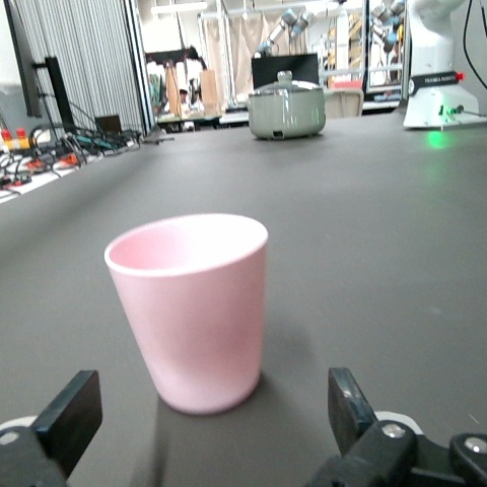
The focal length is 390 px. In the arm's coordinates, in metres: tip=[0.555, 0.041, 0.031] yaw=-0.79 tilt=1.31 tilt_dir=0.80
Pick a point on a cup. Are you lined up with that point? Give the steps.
Cup: at (190, 305)
Where the gripper would land if lowered vertically: (224, 442)
Offset right in the image ≈ -0.006 m
Offset up in the image ≈ 0.008 m
Image right, in the arm's axes = (cos(yaw), sin(yaw)) = (cos(-0.79), sin(-0.79)) = (0.704, -0.710)
Image up, in the arm's axes = (-sin(yaw), cos(yaw)) = (0.710, 0.704)
Move = offset right * image right + offset up * image up = -0.006 * (0.704, -0.710) + 0.008 * (0.710, 0.704) = (0.001, 0.010) m
New position = tip + move = (0.555, 0.041) + (0.001, 0.010) = (0.556, 0.051) m
Distance to move = sqrt(0.001^2 + 0.010^2) = 0.010 m
Lined up (within 0.02 m)? 0.010 < 0.02, so yes
